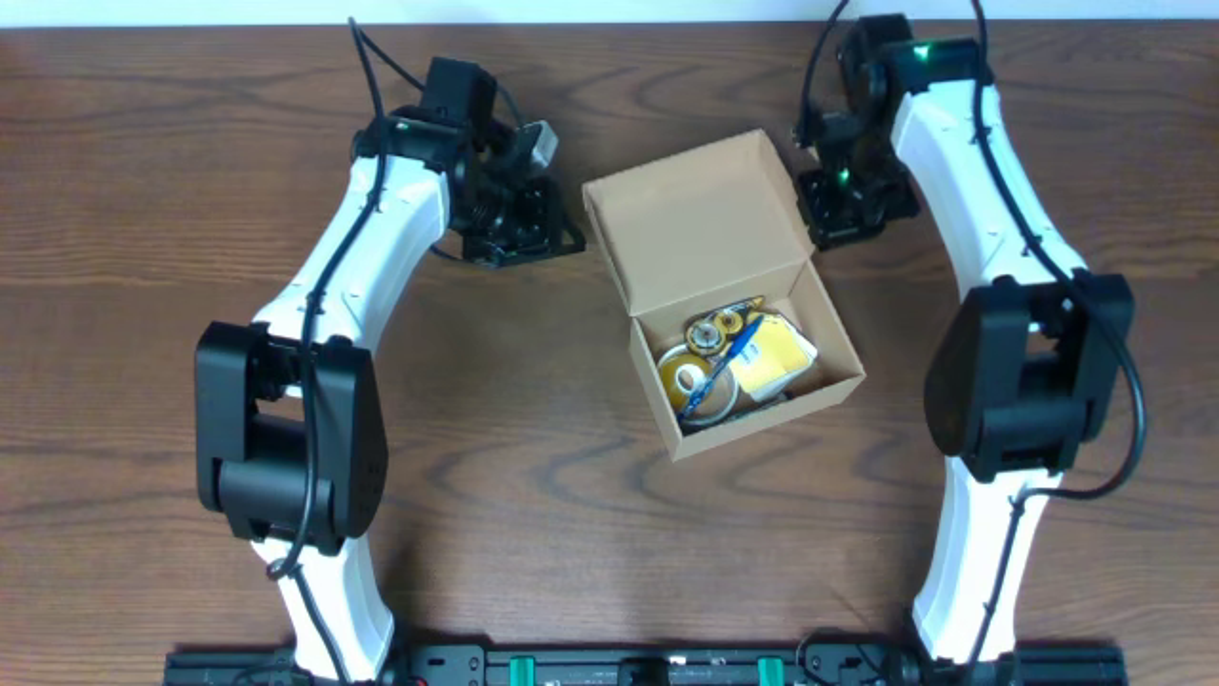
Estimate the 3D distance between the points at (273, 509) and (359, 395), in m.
0.091
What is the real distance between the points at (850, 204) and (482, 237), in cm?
32.5
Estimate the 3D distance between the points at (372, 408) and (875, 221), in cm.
49.5
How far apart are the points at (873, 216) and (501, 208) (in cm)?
33.1
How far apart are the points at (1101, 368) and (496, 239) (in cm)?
47.3
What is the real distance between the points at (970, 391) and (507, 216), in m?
0.404
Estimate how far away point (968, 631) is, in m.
0.647
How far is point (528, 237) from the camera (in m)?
0.767
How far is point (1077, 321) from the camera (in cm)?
54.4
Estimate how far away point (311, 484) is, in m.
0.494
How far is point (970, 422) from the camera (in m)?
0.532
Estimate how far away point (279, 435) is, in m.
0.509
